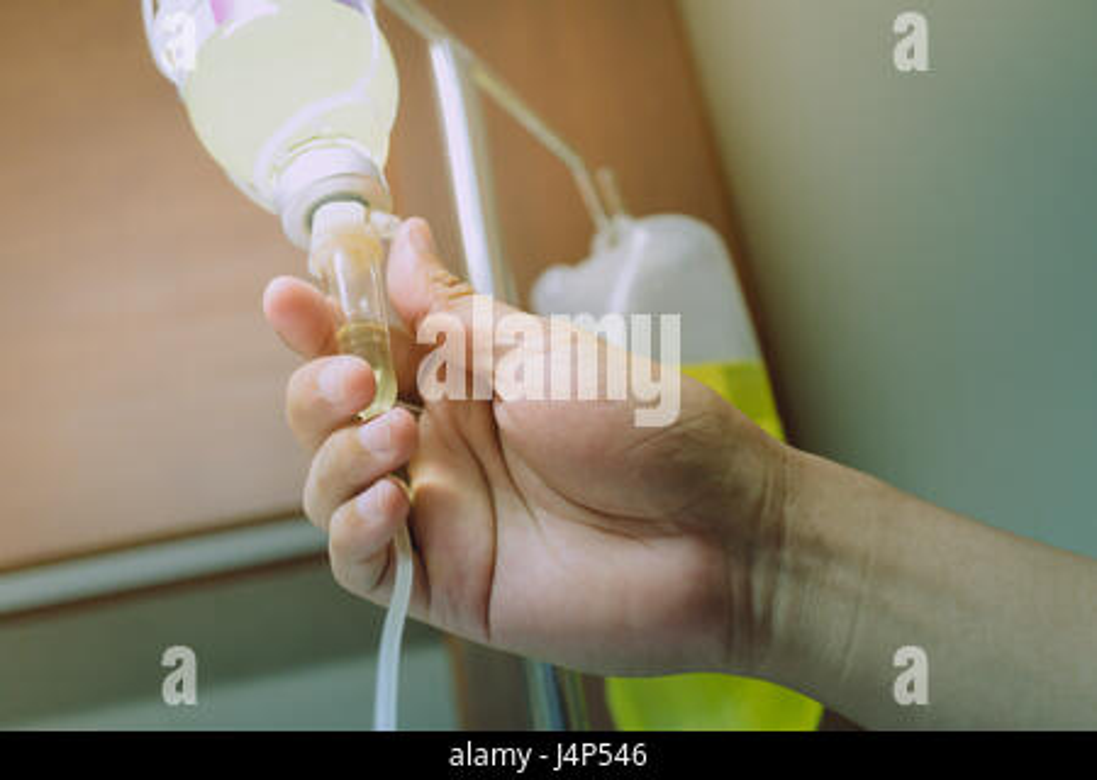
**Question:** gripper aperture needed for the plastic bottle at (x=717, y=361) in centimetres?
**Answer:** 10.7

